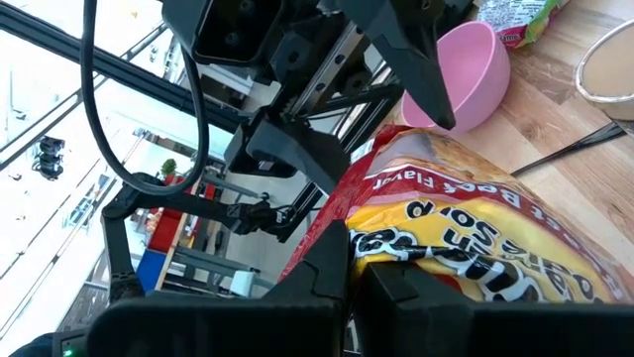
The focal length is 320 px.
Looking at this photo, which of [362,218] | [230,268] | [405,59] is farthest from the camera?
[230,268]

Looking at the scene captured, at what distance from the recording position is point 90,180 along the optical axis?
3877 mm

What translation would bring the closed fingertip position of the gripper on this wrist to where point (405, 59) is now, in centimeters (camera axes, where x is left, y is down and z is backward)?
(-2.8, -7.1, -2.9)

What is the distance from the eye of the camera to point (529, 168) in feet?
1.112

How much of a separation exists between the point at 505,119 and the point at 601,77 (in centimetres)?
19.8

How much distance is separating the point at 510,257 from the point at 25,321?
470.6 cm

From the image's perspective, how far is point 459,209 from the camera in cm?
8.8

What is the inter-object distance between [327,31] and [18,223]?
181.88 inches

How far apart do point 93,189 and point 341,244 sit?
15.348 ft

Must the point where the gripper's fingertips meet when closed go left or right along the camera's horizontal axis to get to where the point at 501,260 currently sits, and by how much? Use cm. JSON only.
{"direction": "right", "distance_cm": 3.4}

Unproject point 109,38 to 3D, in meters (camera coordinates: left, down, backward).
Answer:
(2.238, -1.530, -3.429)

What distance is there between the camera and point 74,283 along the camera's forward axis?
360.5cm

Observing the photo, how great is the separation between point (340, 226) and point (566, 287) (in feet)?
0.197

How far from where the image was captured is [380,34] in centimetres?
14.4

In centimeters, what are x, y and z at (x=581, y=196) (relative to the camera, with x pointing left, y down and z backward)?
(-23.6, 1.5, -28.5)

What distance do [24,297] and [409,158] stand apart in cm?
470.8

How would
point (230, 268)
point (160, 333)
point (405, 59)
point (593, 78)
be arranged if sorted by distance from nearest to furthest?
point (160, 333) < point (405, 59) < point (593, 78) < point (230, 268)

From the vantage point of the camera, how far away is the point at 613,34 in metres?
0.201

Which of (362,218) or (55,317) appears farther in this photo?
(55,317)

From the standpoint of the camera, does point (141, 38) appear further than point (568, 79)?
Yes

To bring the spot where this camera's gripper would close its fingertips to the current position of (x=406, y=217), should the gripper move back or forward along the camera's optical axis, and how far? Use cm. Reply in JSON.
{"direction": "back", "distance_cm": 2.5}

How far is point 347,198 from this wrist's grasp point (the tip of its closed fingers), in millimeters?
14

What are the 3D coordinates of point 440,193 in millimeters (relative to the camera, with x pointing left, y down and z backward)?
(-36, 4, -93)

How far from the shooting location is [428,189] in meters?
0.094

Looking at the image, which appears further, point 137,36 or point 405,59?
point 137,36

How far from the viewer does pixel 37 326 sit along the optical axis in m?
3.353

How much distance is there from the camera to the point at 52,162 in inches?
140.41
